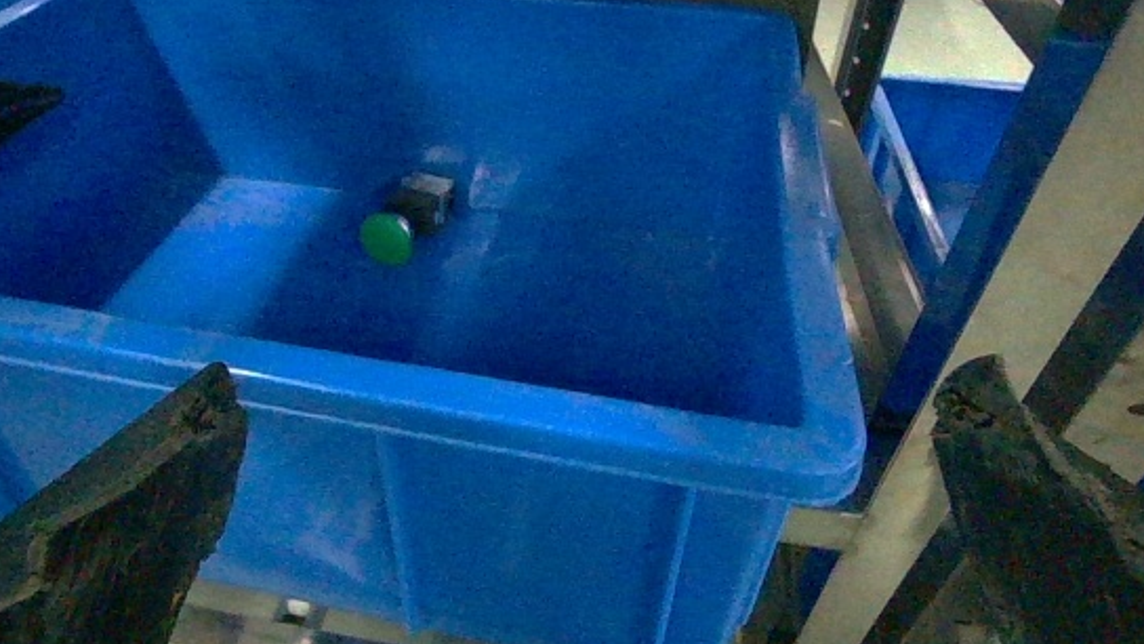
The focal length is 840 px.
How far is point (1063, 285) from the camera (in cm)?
29.7
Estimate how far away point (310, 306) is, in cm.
53.6
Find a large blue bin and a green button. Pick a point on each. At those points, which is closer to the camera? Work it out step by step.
Large blue bin: at (543, 436), depth ≈ 24.1 cm
Green button: at (387, 236), depth ≈ 54.8 cm
Depths: 24.1 < 54.8
Answer: large blue bin
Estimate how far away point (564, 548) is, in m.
0.289
